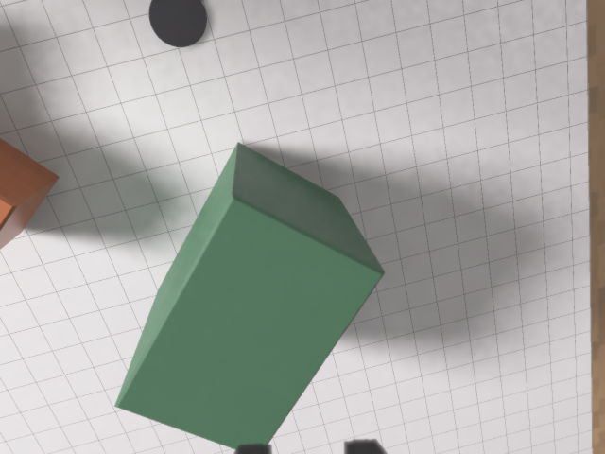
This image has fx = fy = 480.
> Distance from the end of the fingers to the coin, please.
roughly 192 mm
> Determine the axial distance between the fingertips and the block located at x=250, y=305.
Still 76 mm.
> From the wrist camera, does the spot at x=217, y=60 show up left or right of the gripper?
From what I can see, left.
